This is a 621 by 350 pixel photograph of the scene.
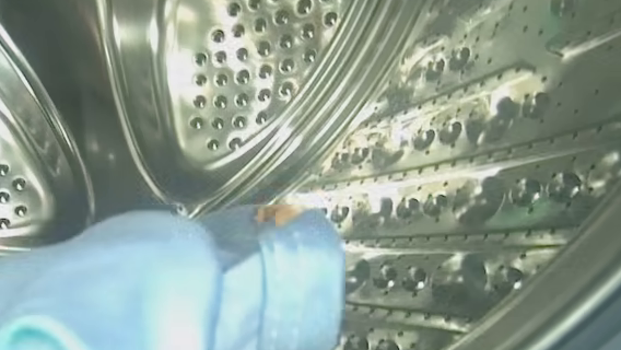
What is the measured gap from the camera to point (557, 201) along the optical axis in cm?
26.8

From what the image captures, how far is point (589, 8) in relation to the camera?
285 mm

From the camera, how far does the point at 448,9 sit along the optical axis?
0.361 meters

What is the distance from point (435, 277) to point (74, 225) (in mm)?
243

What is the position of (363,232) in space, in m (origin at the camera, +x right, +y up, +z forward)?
(0.030, -0.035, 0.342)

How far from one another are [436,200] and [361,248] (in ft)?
0.161

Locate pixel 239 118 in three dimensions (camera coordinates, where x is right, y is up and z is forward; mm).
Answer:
(-51, 41, 399)

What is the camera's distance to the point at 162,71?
357 millimetres

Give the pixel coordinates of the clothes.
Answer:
(84,335)

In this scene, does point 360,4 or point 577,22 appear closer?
point 577,22

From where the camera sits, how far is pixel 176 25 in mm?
351

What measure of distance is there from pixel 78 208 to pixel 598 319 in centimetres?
32.5

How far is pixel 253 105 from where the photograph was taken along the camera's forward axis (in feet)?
1.303

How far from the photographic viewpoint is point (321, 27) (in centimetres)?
39.4

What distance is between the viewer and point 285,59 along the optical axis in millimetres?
394

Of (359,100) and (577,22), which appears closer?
(577,22)

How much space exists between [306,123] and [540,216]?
0.586ft
